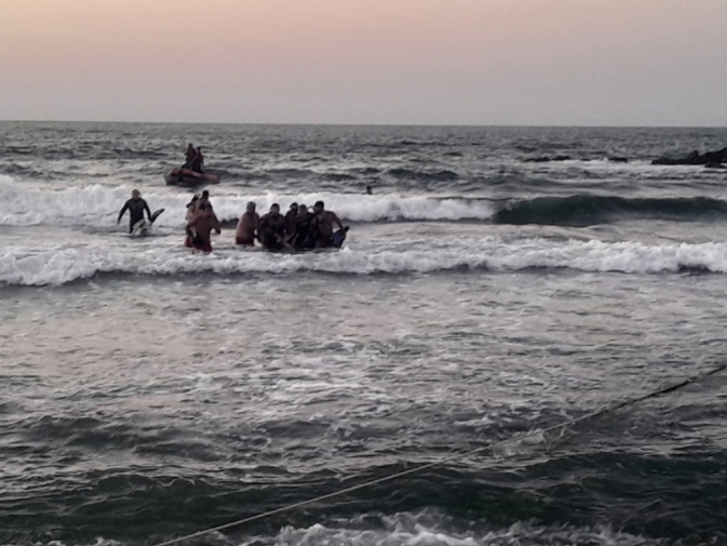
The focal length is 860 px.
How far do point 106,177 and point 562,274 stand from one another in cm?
2384

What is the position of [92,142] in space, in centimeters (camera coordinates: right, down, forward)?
(-1855, -895, 5833)

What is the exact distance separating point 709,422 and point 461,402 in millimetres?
1972

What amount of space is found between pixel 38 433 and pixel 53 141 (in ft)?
185

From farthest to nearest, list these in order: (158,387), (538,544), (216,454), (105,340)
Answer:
(105,340) > (158,387) > (216,454) > (538,544)

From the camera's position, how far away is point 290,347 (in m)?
9.33

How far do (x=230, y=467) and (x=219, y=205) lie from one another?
62.4 feet

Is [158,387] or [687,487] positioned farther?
[158,387]

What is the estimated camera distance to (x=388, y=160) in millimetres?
46147

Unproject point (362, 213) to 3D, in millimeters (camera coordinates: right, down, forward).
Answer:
(-33, -1689, 24430)

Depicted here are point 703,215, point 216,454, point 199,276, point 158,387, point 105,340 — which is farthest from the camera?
point 703,215

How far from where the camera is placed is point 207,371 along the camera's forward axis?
27.4 feet

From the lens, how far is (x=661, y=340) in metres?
9.66

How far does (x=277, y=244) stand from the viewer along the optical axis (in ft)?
53.9

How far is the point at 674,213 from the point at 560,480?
21.6 meters

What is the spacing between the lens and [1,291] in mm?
12393

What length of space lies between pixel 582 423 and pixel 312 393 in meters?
2.32

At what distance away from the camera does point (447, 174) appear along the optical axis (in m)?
35.5

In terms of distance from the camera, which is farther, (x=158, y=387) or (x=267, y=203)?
(x=267, y=203)

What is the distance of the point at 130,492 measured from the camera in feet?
18.1

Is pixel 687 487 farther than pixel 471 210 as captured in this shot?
No

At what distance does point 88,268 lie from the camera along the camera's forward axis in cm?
1363

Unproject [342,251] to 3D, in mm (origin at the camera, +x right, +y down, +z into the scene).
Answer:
(-375, -394, 15660)
